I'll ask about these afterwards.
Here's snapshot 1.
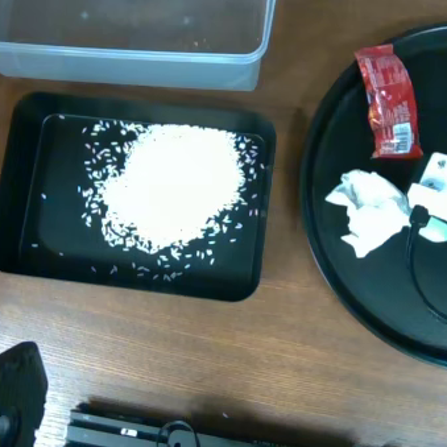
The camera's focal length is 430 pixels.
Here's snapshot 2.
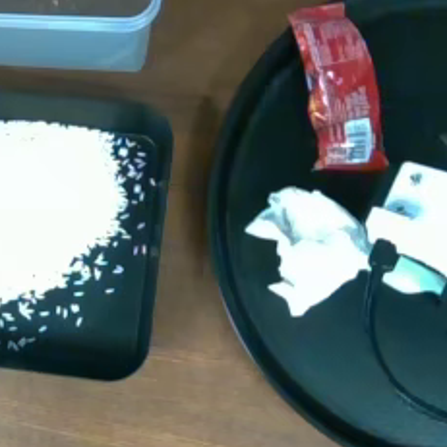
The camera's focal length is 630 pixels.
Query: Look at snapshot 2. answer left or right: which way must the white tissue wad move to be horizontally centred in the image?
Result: left
